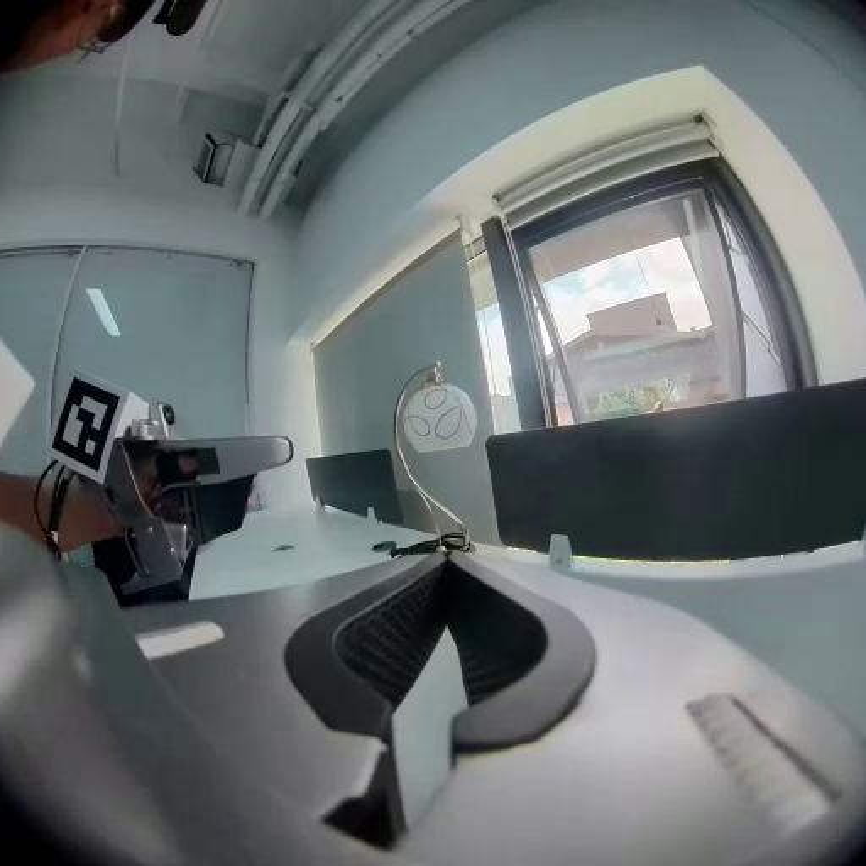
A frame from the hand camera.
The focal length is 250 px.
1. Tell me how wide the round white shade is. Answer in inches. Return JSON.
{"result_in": 4.9}
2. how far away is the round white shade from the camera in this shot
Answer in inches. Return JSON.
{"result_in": 15.9}
